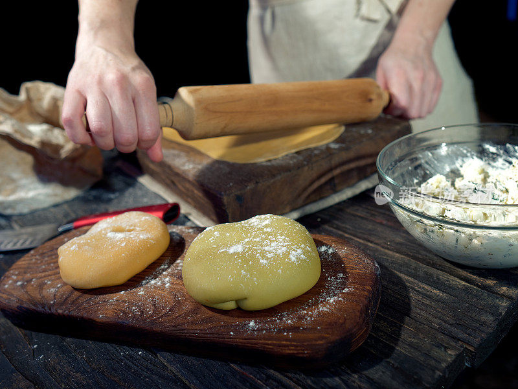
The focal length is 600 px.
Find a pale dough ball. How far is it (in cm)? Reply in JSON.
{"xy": [250, 264], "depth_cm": 54.7}
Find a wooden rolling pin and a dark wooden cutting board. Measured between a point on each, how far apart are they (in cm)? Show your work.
Wooden rolling pin: at (269, 106), depth ≈ 75.9 cm
Dark wooden cutting board: at (273, 175), depth ≈ 72.2 cm
Difference across the image ≈ 9.0 cm
Depth difference = 75.9 − 72.2 = 3.7 cm
Distance = √(difference across the image² + depth difference²) = √(9.0² + 3.7²) = 9.7 cm
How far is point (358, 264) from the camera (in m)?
0.580
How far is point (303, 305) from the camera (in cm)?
54.4
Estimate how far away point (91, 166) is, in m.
0.872
